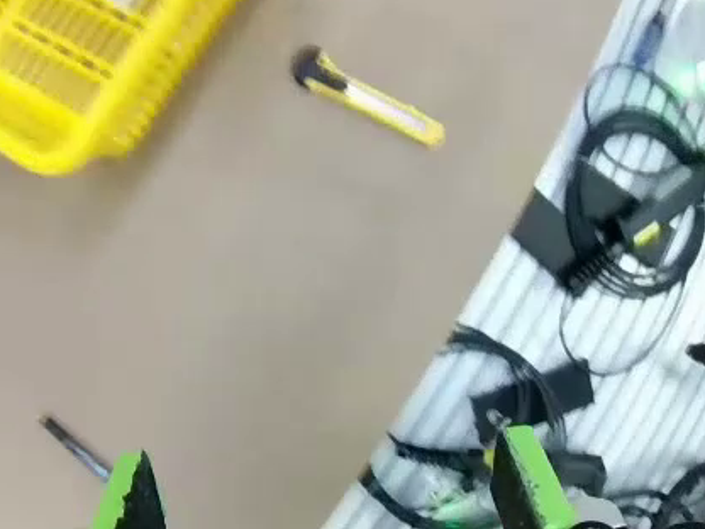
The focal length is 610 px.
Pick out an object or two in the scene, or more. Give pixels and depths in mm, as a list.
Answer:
- pen (73, 448): 493 mm
- basket (36, 5): 487 mm

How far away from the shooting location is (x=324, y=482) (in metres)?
0.523

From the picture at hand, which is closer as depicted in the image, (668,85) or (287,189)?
(287,189)

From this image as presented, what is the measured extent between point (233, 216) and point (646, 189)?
1.699 feet

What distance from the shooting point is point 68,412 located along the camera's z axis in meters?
0.497

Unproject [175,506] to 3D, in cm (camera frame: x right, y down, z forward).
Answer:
(-15.6, 21.9, 50.8)

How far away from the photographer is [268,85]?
0.519 meters

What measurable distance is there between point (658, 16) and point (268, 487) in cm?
74.7

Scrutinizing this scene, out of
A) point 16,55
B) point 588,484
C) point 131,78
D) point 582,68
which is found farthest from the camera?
point 588,484

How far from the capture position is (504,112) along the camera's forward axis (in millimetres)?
544

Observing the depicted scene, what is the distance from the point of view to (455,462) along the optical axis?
2.192ft

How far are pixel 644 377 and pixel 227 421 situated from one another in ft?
1.714

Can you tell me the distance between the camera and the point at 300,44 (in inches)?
20.60

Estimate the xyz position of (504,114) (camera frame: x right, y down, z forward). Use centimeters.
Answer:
(14.1, -13.7, 54.4)

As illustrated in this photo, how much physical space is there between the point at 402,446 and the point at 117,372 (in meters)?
0.327

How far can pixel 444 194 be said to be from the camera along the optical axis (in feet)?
1.757

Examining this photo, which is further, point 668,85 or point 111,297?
point 668,85

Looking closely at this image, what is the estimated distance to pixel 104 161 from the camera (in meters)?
0.501
